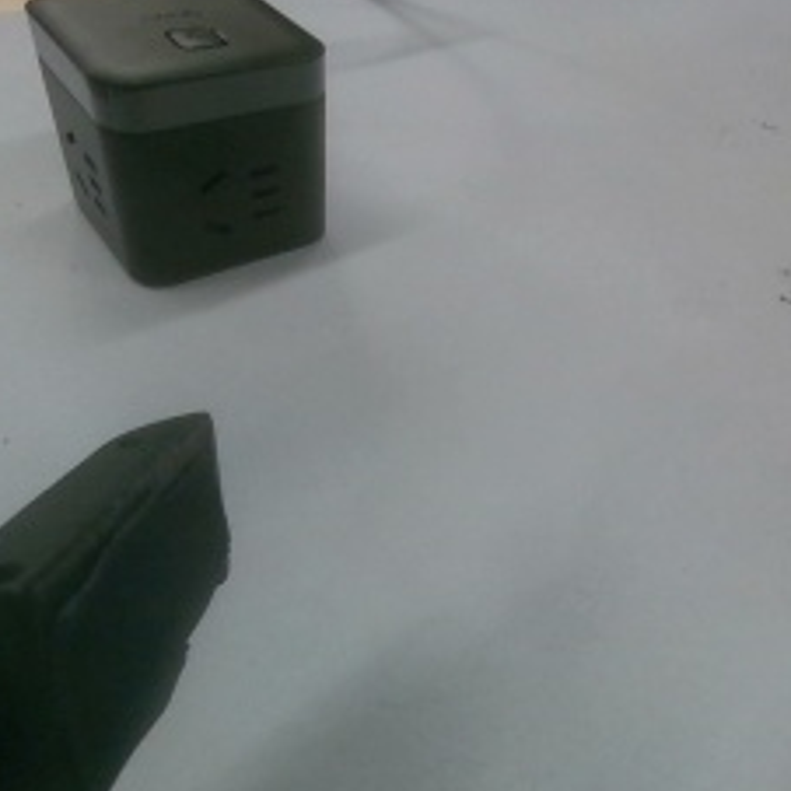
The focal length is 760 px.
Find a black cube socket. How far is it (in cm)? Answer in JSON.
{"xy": [180, 71], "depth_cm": 17.4}
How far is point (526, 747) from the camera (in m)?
0.134
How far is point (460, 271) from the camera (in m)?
0.231
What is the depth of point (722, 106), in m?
0.346
